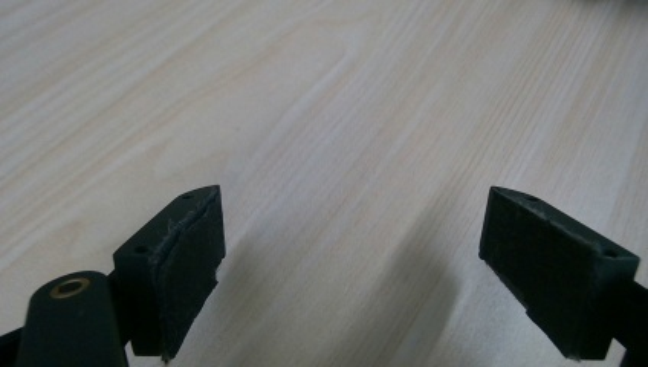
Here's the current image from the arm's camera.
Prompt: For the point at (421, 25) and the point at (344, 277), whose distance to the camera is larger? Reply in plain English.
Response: The point at (421, 25) is farther.

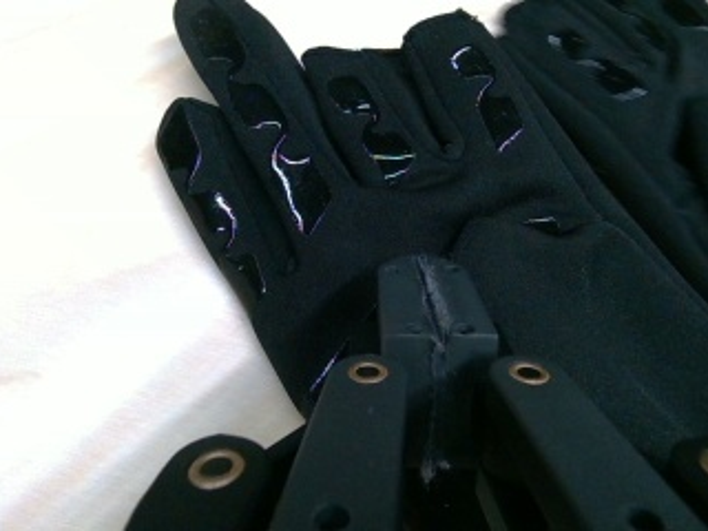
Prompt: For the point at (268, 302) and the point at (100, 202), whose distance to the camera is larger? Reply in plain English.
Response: The point at (100, 202) is farther.

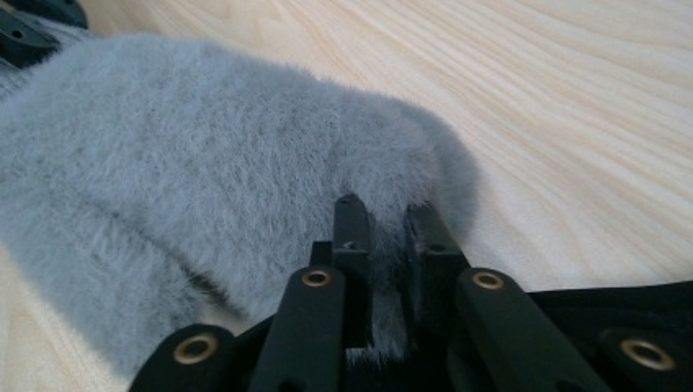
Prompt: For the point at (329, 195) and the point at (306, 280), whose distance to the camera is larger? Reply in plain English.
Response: The point at (329, 195) is farther.

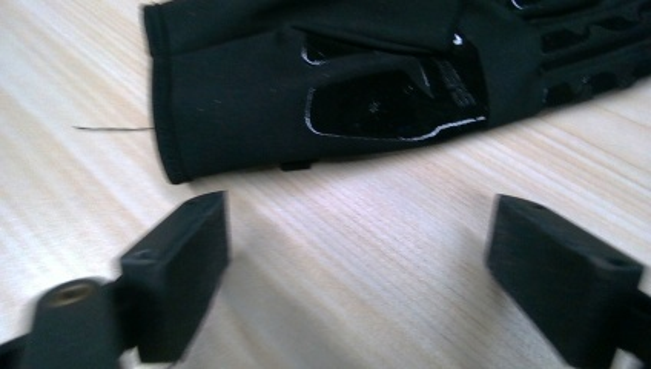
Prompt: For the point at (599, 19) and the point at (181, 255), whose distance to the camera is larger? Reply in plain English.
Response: The point at (599, 19) is farther.

